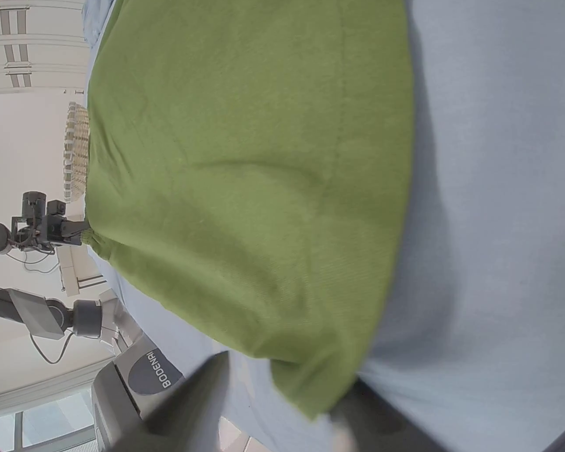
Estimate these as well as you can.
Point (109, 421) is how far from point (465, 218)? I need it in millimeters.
Straight line: 316 mm.
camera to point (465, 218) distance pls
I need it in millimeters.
Somewhere near 45 mm.
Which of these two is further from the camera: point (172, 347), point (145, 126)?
It would be point (172, 347).
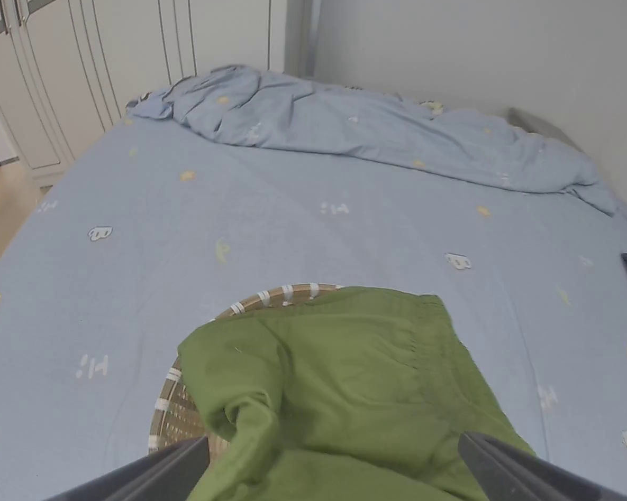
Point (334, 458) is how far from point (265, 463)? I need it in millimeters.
Straight line: 47 mm.
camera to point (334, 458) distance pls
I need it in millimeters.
Somewhere near 147 mm.
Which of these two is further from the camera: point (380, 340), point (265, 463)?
It would be point (380, 340).
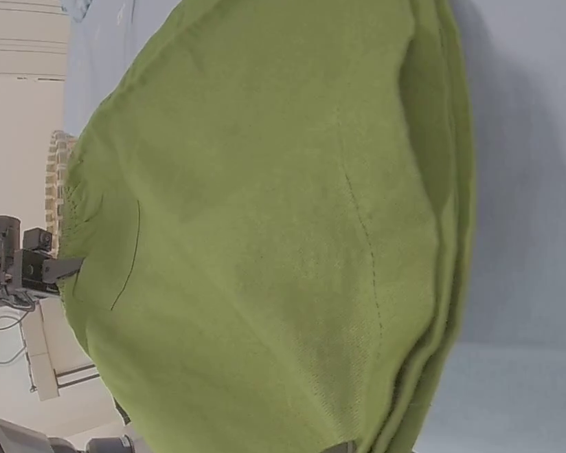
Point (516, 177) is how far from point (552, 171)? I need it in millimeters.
Straight line: 11 mm.
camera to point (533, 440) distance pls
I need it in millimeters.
Somewhere near 84 mm.
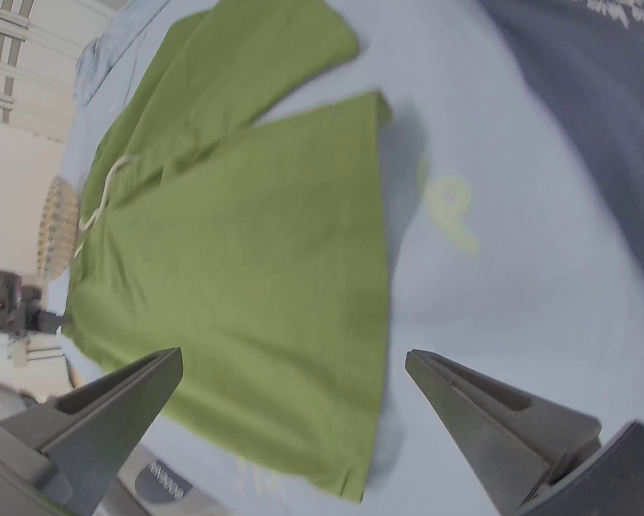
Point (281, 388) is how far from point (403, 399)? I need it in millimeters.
Straight line: 73 mm.
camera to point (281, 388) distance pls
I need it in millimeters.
Somewhere near 144 mm.
